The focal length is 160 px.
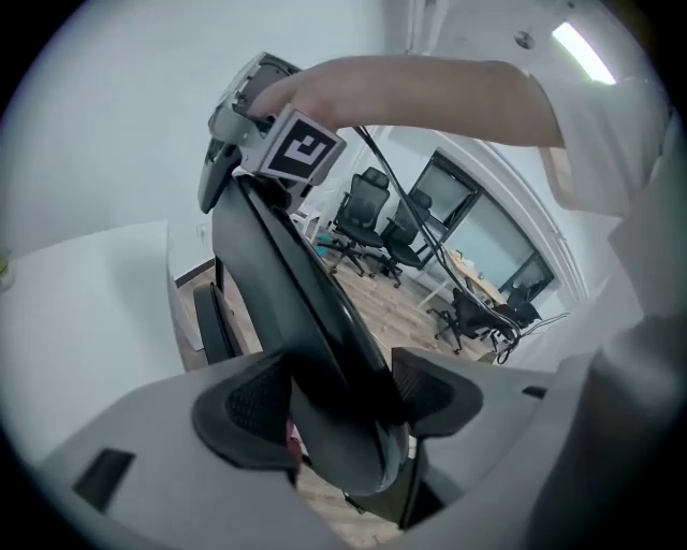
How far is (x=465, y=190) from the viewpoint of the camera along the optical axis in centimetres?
206.7

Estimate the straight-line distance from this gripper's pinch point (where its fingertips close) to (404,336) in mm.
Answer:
1677

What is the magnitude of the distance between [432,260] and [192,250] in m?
3.106

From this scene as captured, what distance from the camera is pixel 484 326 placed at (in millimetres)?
1331

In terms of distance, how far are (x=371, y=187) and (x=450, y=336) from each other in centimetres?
224.9

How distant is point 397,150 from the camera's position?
178.8cm

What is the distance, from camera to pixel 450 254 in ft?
5.957

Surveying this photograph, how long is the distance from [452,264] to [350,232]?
1.259m

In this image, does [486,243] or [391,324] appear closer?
[391,324]

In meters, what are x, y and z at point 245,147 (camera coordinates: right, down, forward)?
(-0.088, -0.114, 0.111)

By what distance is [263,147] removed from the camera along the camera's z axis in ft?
0.322

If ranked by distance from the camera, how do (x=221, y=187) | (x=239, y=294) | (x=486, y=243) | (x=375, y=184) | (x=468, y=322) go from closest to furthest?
(x=221, y=187) → (x=239, y=294) → (x=468, y=322) → (x=375, y=184) → (x=486, y=243)

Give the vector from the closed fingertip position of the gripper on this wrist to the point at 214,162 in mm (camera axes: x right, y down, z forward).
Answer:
(-148, -175, 18)

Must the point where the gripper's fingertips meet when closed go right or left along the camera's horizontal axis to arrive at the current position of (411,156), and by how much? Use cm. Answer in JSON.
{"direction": "right", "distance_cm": 92.4}

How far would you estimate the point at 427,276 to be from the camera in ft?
9.046

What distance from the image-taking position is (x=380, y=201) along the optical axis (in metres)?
1.911

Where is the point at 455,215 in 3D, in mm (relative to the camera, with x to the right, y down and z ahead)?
(1875, -959, 2263)

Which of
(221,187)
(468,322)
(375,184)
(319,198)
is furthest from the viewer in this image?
(375,184)

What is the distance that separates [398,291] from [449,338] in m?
0.962

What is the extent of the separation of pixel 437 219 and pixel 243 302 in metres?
2.875

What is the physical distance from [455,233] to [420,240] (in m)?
0.617

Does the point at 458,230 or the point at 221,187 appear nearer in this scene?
the point at 221,187

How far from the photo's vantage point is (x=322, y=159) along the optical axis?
0.135 m

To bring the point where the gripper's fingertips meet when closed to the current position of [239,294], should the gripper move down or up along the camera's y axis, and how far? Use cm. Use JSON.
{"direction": "down", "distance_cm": 10.2}

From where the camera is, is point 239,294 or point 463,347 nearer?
point 239,294

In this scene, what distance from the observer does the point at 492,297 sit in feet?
5.111

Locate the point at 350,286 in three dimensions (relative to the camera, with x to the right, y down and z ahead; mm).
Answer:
(87, 141, 1723)
